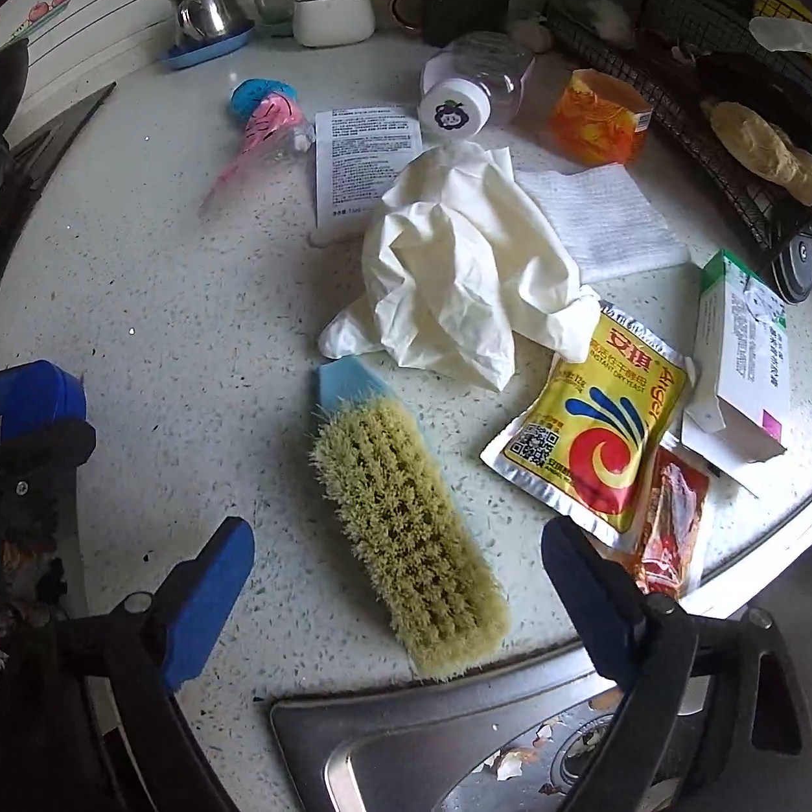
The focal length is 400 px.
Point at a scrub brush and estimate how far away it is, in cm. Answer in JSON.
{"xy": [407, 532], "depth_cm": 10.9}
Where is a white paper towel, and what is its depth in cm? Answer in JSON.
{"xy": [606, 222], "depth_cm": 17.9}
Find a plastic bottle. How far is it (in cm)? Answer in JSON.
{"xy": [472, 85], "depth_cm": 16.6}
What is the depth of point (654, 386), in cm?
14.8
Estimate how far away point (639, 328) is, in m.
0.160
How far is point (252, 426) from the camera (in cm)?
14.6
